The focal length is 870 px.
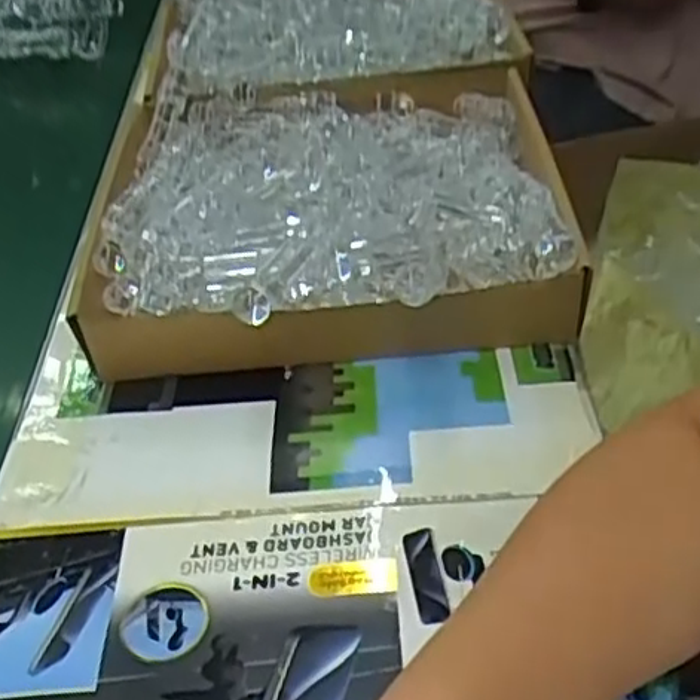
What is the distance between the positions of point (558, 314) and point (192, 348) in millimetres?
218

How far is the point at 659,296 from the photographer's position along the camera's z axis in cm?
76.3

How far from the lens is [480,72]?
68.1 centimetres

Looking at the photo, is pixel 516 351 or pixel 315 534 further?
pixel 516 351

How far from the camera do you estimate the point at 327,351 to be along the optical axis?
0.525 meters

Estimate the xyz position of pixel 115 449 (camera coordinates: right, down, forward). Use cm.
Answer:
(-13.4, 5.7, 49.3)

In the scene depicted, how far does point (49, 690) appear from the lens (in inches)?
15.42

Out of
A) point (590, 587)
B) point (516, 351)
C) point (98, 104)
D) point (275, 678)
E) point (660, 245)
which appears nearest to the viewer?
point (590, 587)

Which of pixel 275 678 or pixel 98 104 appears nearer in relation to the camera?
pixel 275 678

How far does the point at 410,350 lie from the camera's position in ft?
1.737

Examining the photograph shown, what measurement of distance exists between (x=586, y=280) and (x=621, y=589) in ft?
0.694

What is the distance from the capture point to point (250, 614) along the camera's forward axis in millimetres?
413

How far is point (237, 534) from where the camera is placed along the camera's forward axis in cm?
44.9

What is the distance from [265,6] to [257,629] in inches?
22.98

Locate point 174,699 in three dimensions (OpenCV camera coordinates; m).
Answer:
(-0.078, 0.155, 0.384)

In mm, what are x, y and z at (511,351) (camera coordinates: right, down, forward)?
(99, 1, 530)

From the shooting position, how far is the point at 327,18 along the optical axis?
2.505 feet

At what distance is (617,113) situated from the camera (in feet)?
3.197

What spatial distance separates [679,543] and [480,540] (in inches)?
4.30

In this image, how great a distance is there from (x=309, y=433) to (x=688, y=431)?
0.206 meters

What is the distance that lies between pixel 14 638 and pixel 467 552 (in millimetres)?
223

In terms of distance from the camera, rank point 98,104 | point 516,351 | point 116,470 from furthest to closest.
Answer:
point 98,104 > point 516,351 > point 116,470

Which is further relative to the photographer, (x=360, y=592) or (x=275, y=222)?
(x=275, y=222)
